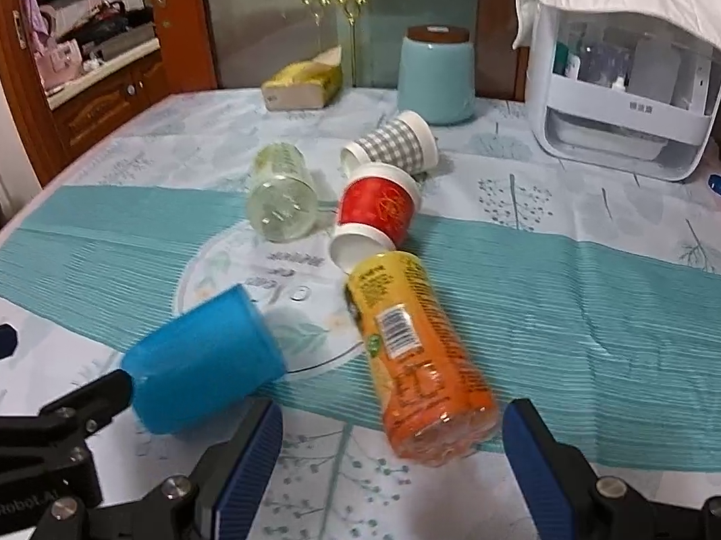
1. A cursor meant for the orange juice bottle near [437, 402] was placed on the blue cup near [216, 354] by mistake. Which direction, as seen in this photo, corrects it: right or left?
(A) left
(B) right
(B) right
2. Spin the picture a full turn in its own plane. Which side of the red paper cup near [381, 198] is the blue cup near [216, 354] on then, right or left?
(A) left
(B) right
(A) left
3. Suppose we store range-from-camera for the orange juice bottle near [437, 402] and the red paper cup near [381, 198]. Which gets the maximum of the two ranges, the red paper cup near [381, 198] or the orange juice bottle near [437, 402]?
(A) the red paper cup
(B) the orange juice bottle
(A) the red paper cup
4. If the red paper cup near [381, 198] were moved to exactly where the orange juice bottle near [437, 402] is, would it look smaller in the photo?
(A) no
(B) yes
(A) no
